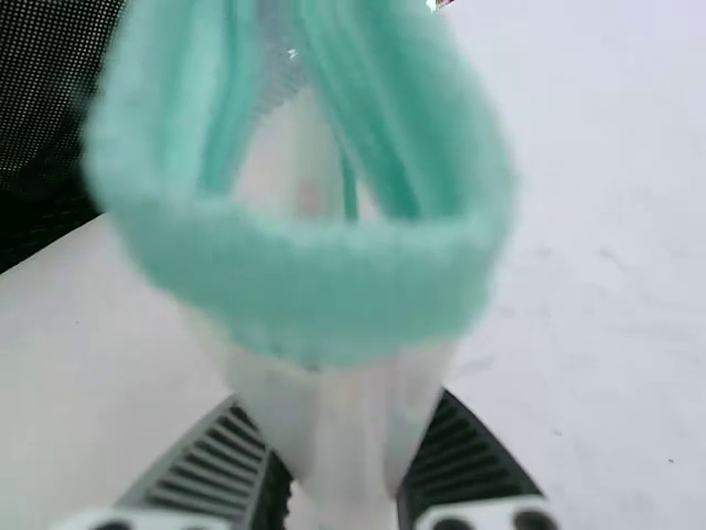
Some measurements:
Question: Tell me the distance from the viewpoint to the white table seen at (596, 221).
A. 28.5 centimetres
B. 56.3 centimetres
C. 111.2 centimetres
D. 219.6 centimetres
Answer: A. 28.5 centimetres

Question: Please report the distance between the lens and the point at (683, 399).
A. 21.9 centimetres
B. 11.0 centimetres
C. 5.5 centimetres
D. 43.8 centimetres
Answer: A. 21.9 centimetres

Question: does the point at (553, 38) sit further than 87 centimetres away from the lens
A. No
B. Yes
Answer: A. No

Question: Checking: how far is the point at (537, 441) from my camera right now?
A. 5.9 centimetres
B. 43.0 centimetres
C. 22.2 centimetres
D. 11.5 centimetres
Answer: C. 22.2 centimetres

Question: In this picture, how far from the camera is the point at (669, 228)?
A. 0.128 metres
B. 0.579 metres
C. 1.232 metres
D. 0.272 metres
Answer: D. 0.272 metres

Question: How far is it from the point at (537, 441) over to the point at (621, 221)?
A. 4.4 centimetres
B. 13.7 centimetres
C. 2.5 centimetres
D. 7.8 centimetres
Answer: B. 13.7 centimetres

